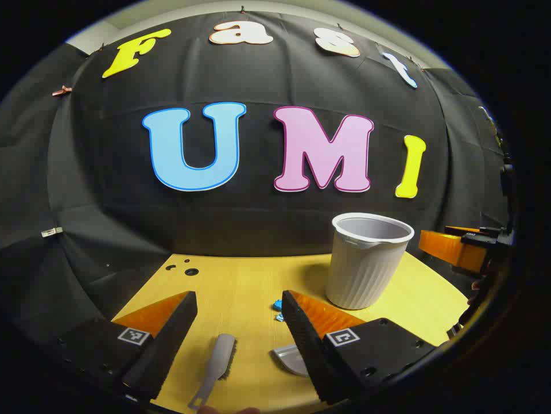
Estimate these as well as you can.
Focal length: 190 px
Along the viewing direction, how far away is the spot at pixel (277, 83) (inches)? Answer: 18
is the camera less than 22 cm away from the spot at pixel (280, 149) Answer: No
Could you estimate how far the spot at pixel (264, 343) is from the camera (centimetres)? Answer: 30
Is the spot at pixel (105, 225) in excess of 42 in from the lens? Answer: No
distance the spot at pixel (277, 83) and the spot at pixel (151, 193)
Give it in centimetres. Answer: 59
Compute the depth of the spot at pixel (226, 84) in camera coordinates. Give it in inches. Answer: 17
